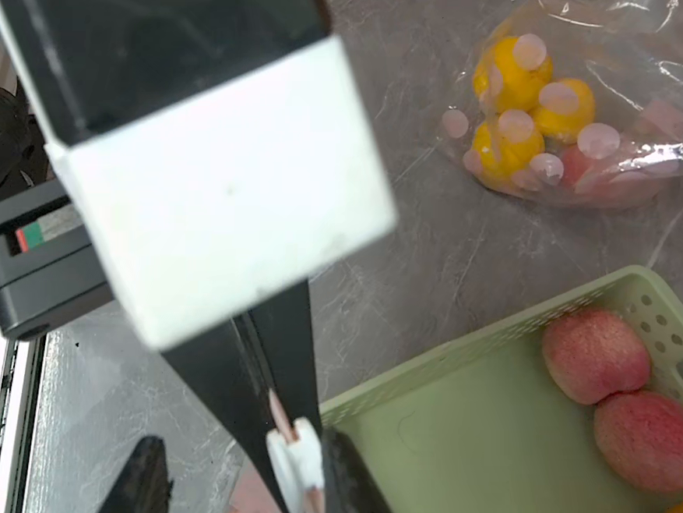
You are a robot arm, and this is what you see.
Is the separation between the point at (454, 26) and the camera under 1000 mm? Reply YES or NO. YES
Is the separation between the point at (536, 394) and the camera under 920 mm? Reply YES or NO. YES
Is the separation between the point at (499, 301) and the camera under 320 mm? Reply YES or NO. NO
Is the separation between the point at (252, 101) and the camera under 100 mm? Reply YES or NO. YES
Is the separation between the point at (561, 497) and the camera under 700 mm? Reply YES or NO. YES
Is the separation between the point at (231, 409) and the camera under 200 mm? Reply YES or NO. YES
